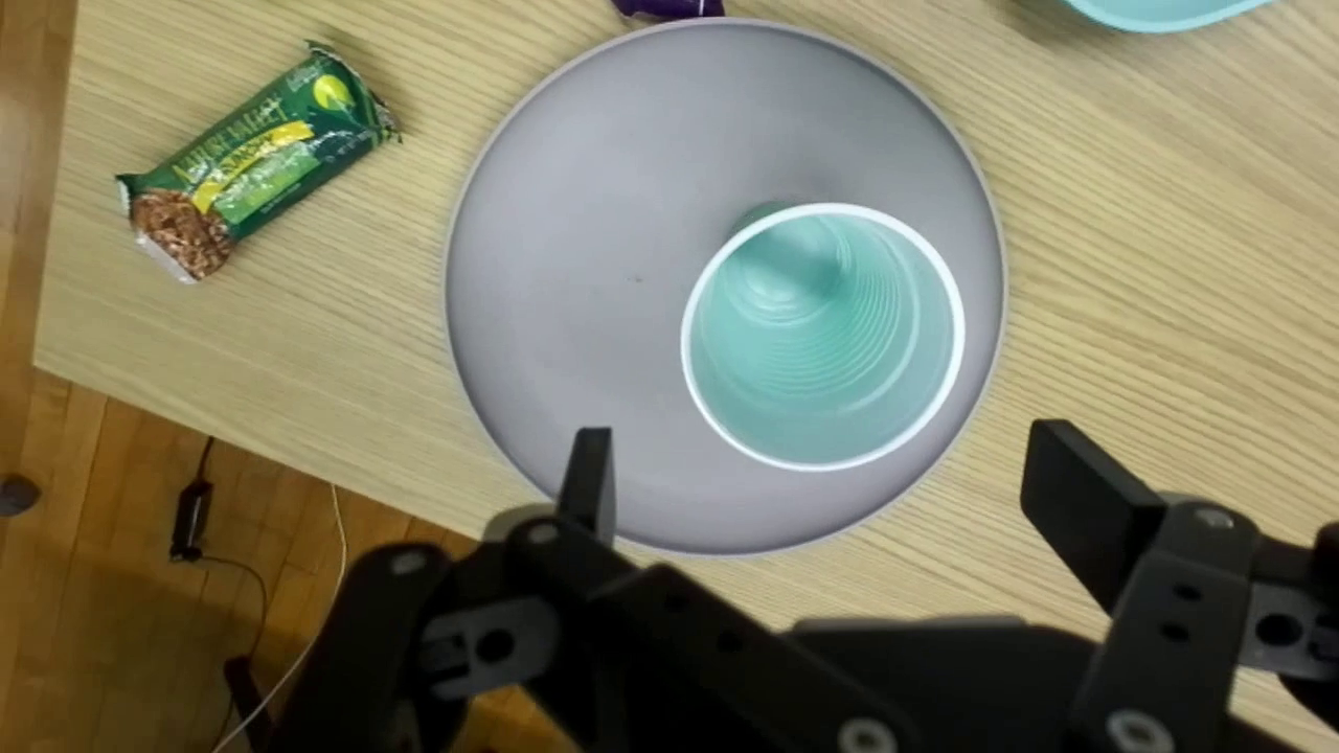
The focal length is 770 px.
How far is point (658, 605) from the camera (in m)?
0.09
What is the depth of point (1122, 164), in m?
0.34
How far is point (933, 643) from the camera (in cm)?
9.5
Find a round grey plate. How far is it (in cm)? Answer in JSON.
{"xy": [713, 116], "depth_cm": 33.5}
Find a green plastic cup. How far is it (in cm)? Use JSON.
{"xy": [820, 336], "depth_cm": 34.3}
